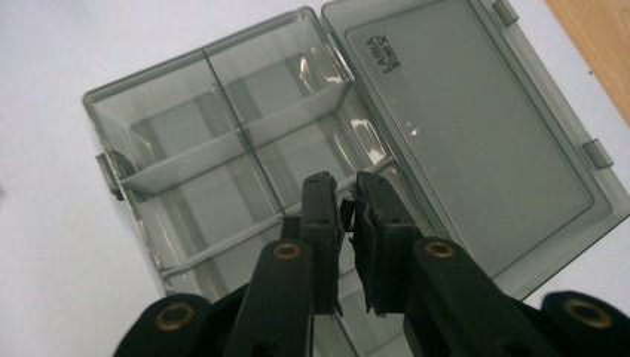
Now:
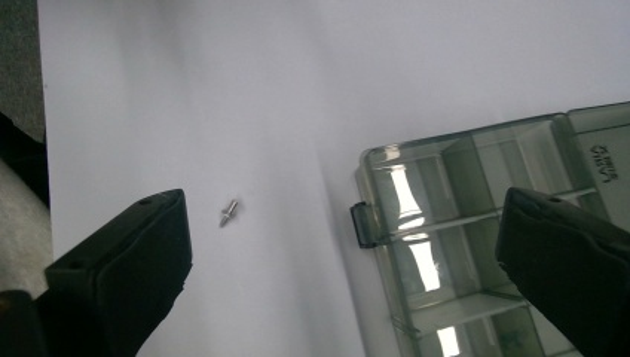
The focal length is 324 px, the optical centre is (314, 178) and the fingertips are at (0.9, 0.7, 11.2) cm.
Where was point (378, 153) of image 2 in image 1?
[102, 101]
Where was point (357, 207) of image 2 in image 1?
[101, 159]
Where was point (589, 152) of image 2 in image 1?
[364, 45]
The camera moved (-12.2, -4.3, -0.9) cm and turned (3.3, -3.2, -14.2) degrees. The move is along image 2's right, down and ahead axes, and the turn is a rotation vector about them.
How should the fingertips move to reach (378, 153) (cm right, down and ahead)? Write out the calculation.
Same point in image 1: (102, 101)
Lens distortion: small
With the camera's turn undone = (102, 101) rotated by (-3.3, 3.2, 14.2) degrees = (151, 78)
Shift in x = 151 - 378 = -227 px
Pixels from centre = 151 - 314 = -163 px
Depth = (focal length × move right - pixels from centre × move ahead) / shift = (324 × (-12.2) - (-163) × (-0.9)) / (-227) = (-3952.8 - 146.7) / (-227) = -4099.5 / (-227) = 18.1 cm
Right of the camera = (x - centre x) × depth / focal length = (378 - 314) × 18.1 / 324 = 3.6 cm
Down from the camera = (y - centre y) × depth / focal length = (153 - 178) × 18.1 / 324 = -1.4 cm
Offset = (right, down, depth) - fingertips = (3.6, -1.4, 18.1) - (0.9, 0.7, 11.2) = (2.7, -2.1, 6.9) cm
Between the fingers? no
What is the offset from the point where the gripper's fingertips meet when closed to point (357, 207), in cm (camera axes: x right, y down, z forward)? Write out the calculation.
Same point in image 1: (101, 159)
Lens distortion: small
With the camera's turn undone = (101, 159) rotated by (-3.3, 3.2, 14.2) degrees = (135, 130)
Shift in x = 135 - 357 = -222 px
Pixels from centre = 135 - 314 = -179 px
Depth = (focal length × move right - pixels from centre × move ahead) / shift = (324 × (-12.2) - (-179) × (-0.9)) / (-222) = (-3952.8 - 161.1) / (-222) = -4113.9 / (-222) = 18.5 cm
Right of the camera = (x - centre x) × depth / focal length = (357 - 314) × 18.5 / 324 = 2.5 cm
Down from the camera = (y - centre y) × depth / focal length = (207 - 178) × 18.5 / 324 = 1.7 cm
Offset = (right, down, depth) - fingertips = (2.5, 1.7, 18.5) - (0.9, 0.7, 11.2) = (1.6, 1.0, 7.3) cm
Between the fingers? no
